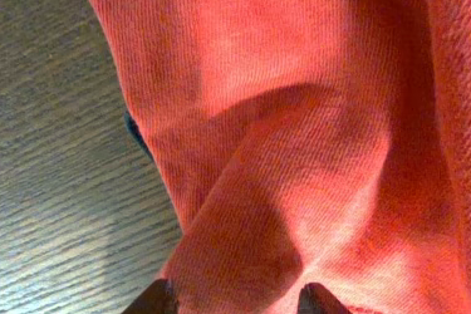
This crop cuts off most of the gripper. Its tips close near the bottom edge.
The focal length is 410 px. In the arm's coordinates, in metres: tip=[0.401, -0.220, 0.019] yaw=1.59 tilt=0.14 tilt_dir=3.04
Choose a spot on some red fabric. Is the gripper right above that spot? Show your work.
Red fabric: at (342, 54)
Going straight down, the gripper lands at: (235, 301)
Offset right in the picture ≈ 0.022 m
Offset up in the picture ≈ 0.057 m
Picture right, in the arm's axes = (cos(yaw), sin(yaw)) = (cos(1.59), sin(1.59)) = (-0.019, 1.000)
Picture up, in the arm's axes = (-sin(yaw), cos(yaw)) = (-1.000, -0.019)
Move = offset right * picture right + offset up * picture up = 0.022 * (-0.019, 1.000) + 0.057 * (-1.000, -0.019) = (-0.057, 0.021) m
Target = tip + move = (0.401, -0.220) + (-0.057, 0.021) = (0.344, -0.199) m
Distance to move = sqrt((-0.057)^2 + 0.021^2) = 0.061 m
Lined up (within 0.02 m)? 0.061 >= 0.02, so no
